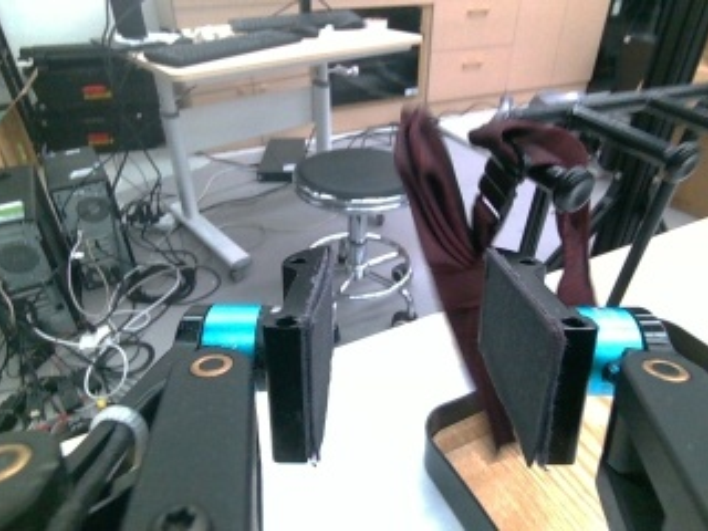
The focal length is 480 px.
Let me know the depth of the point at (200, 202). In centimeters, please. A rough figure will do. Looks like 197 centimeters.
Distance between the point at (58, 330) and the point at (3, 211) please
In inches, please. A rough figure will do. Looks like 13 inches.
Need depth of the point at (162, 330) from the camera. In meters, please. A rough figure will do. Approximately 1.32 meters.
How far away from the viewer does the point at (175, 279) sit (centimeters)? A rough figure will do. Somewhere near 150 centimeters.
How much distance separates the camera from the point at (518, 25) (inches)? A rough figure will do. I'd estimate 109 inches.
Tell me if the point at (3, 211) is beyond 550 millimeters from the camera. Yes.
